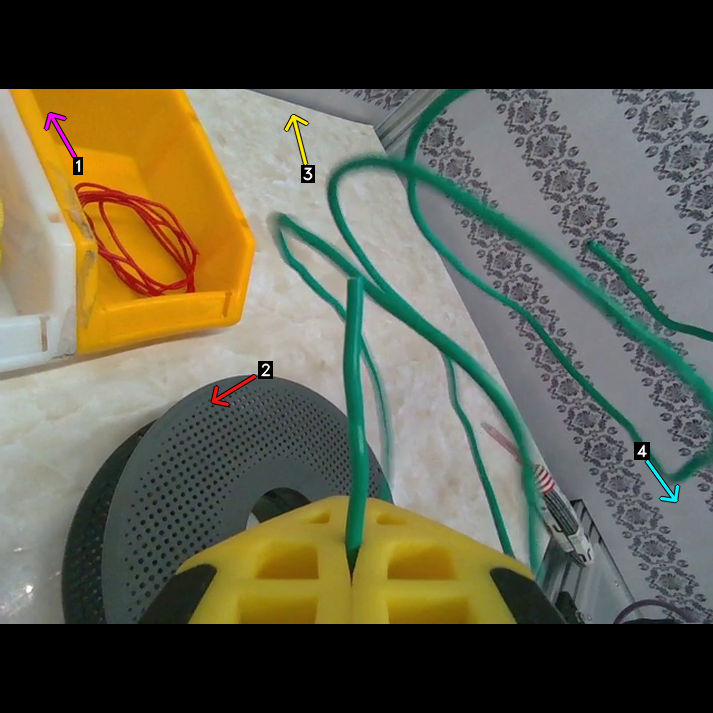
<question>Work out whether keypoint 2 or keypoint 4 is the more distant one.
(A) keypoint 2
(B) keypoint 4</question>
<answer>B</answer>
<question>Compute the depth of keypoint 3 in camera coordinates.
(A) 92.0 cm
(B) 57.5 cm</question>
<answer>B</answer>
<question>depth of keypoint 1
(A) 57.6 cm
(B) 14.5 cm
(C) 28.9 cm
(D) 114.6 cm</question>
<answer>C</answer>
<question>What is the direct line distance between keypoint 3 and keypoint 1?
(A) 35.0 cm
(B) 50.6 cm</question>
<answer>A</answer>
